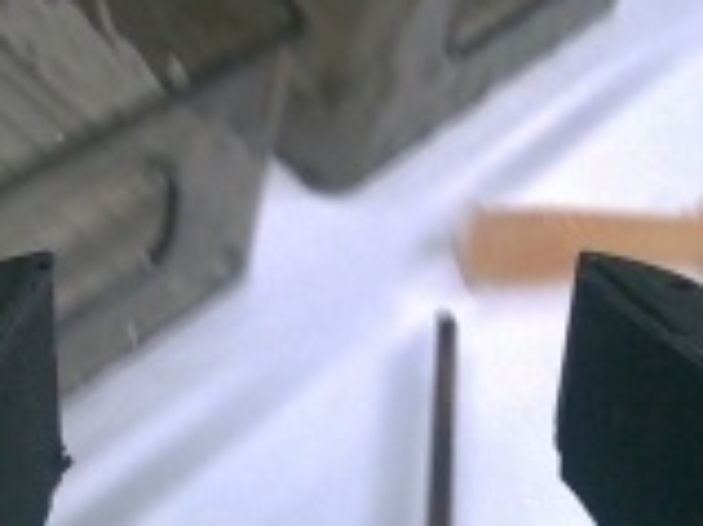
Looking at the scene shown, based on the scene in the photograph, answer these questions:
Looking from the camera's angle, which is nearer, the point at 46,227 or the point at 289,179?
the point at 46,227

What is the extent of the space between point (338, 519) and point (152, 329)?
0.059 metres

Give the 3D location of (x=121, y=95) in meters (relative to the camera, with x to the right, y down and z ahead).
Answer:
(-0.060, -0.044, 0.243)

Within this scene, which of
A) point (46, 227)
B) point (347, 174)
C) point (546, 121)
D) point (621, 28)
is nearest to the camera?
point (46, 227)

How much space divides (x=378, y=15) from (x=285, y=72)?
3.9cm

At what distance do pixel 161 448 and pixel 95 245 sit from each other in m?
0.053

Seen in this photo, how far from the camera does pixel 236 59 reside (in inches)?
6.88

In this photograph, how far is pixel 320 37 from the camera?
23.0cm

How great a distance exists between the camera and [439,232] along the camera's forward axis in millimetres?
261

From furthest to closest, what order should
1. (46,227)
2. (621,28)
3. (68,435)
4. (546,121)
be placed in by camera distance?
1. (621,28)
2. (546,121)
3. (68,435)
4. (46,227)

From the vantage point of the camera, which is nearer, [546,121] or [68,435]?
[68,435]

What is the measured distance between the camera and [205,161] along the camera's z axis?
186 millimetres

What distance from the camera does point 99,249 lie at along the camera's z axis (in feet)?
0.577

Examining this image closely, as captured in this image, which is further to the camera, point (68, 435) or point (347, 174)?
point (347, 174)

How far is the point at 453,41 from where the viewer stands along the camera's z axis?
0.843 ft

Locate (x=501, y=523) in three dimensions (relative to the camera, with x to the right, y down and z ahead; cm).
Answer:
(3.1, 5.6, 21.1)

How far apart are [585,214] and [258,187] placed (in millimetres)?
90

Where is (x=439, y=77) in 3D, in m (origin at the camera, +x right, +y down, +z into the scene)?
(0.022, -0.049, 0.259)

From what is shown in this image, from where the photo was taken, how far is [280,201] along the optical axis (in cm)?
25.7

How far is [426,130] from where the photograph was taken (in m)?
0.277

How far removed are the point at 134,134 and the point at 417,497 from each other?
0.101 m

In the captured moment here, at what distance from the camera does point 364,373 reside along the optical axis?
22.8 cm

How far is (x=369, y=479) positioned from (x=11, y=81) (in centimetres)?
15.1
